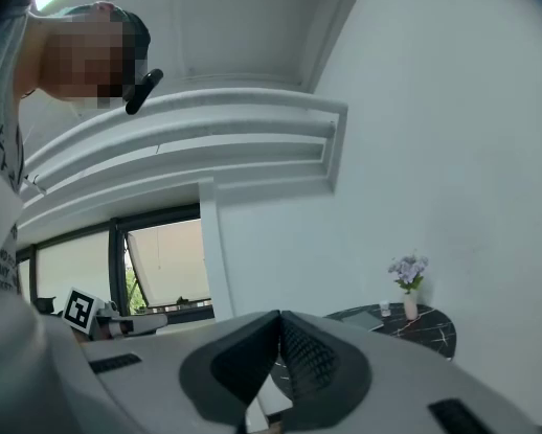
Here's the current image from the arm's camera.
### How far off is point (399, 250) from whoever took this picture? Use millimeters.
The depth is 703 mm.

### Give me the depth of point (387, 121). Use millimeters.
Close to 672 mm.

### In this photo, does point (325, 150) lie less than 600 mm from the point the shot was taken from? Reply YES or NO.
NO

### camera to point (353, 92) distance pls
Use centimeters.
The depth is 86.2 cm.

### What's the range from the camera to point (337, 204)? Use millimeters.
Roughly 1266 mm.

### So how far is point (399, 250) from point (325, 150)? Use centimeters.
Somewhere around 102.9 cm.

